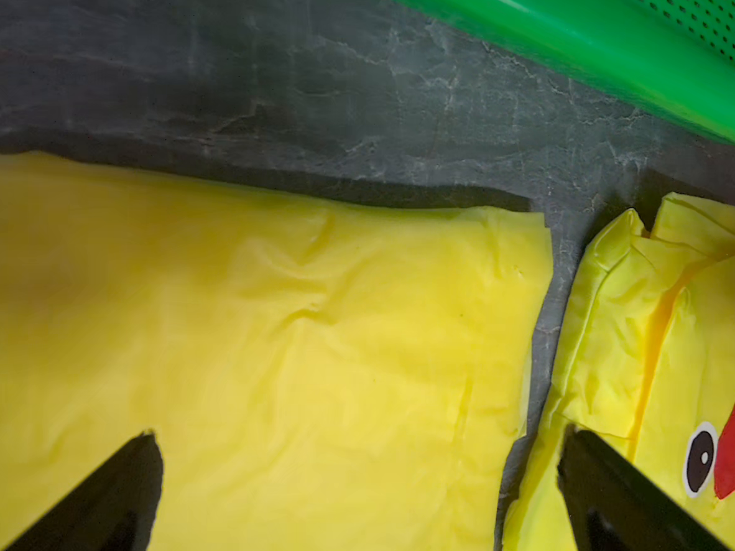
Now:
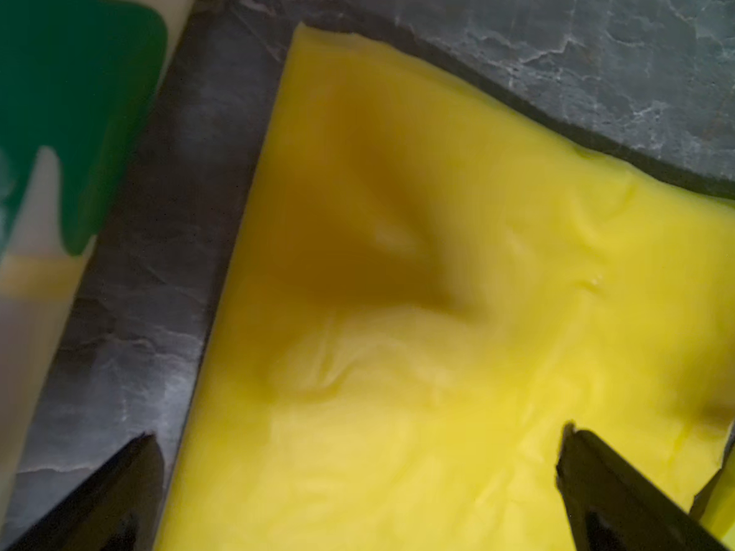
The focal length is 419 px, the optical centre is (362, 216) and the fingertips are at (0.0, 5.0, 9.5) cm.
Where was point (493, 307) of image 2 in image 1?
[204, 354]
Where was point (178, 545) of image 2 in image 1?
out of view
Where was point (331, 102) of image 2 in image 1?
out of view
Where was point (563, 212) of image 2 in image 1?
[264, 256]
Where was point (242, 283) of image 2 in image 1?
out of view
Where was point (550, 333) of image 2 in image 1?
[276, 362]
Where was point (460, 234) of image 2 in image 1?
[155, 298]
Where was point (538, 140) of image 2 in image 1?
[217, 204]
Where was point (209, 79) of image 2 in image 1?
out of view
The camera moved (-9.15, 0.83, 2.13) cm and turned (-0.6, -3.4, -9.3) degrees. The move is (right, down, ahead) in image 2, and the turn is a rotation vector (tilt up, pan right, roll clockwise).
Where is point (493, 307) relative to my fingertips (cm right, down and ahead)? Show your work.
In image 1: (204, 354)
Lens distortion: small
Without the rotation = (204, 354) rotated by (0.6, 3.4, 9.3) degrees = (213, 322)
Parallax in x = 213 − 493 = -280 px
Pixels from centre = 213 − 362 = -149 px
Depth = (focal length × move right − pixels from centre × move ahead) ÷ parallax = (419 × (-9.15) − (-149) × 2.13) ÷ (-280) = (-3833.85 − (-317.37)) ÷ (-280) = -3516.48 ÷ (-280) = 12.6 cm
Right of the camera ≈ 3.9 cm
Down from the camera ≈ 2.5 cm
From the fingertips = (right, down, depth) − fingertips = (3.9, 2.5, 12.6) − (0.0, 5.0, 9.5) = (3.9, -2.5, 3.1) cm
Between the fingers? no
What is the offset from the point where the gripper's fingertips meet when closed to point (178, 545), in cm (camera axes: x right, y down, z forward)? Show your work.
In image 1: out of view, so can't triangulate
Estimated depth ≈ 12.0 cm
Right of the camera ≈ -5.3 cm
Down from the camera ≈ 8.9 cm
From the fingertips = (right, down, depth) − fingertips = (-5.3, 8.9, 12.0) − (0.0, 5.0, 9.5) = (-5.3, 3.9, 2.5) cm
Between the fingers? no
